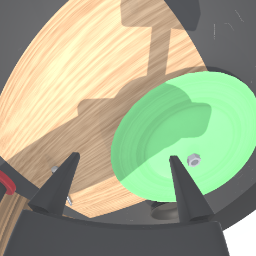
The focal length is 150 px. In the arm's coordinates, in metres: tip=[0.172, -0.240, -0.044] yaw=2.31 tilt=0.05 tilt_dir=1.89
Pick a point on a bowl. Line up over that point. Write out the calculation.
Bowl: at (165, 211)
Spot straight below the gripper: (124, 132)
Offset right in the picture ≈ 0.089 m
Offset up in the picture ≈ -0.241 m
Picture right, in the arm's axes = (cos(yaw), sin(yaw)) = (cos(2.31), sin(2.31)) = (-0.674, 0.739)
Picture up, in the arm's axes = (-sin(yaw), cos(yaw)) = (-0.739, -0.674)
Move = offset right · picture right + offset up · picture up = 0.089 · (-0.674, 0.739) + (-0.241) · (-0.739, -0.674) = (0.118, 0.228) m
New position = tip + move = (0.172, -0.240) + (0.118, 0.228) = (0.290, -0.012) m
Distance to move = √(0.118² + 0.228²) = 0.257 m
Lined up already (within 0.02 m)? 0.257 ≥ 0.02, so no
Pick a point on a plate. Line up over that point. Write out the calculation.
Plate: at (184, 130)
Spot straight below the gripper: (124, 132)
Offset right in the picture ≈ 0.077 m
Offset up in the picture ≈ -0.007 m
Picture right, in the arm's axes = (cos(yaw), sin(yaw)) = (cos(2.31), sin(2.31)) = (-0.674, 0.739)
Picture up, in the arm's axes = (-sin(yaw), cos(yaw)) = (-0.739, -0.674)
Move = offset right · picture right + offset up · picture up = 0.077 · (-0.674, 0.739) + (-0.007) · (-0.739, -0.674) = (-0.047, 0.062) m
New position = tip + move = (0.172, -0.240) + (-0.047, 0.062) = (0.125, -0.178) m
Distance to move = √((-0.047)² + 0.062²) = 0.078 m
Lined up already (within 0.02 m)? 0.078 ≥ 0.02, so no
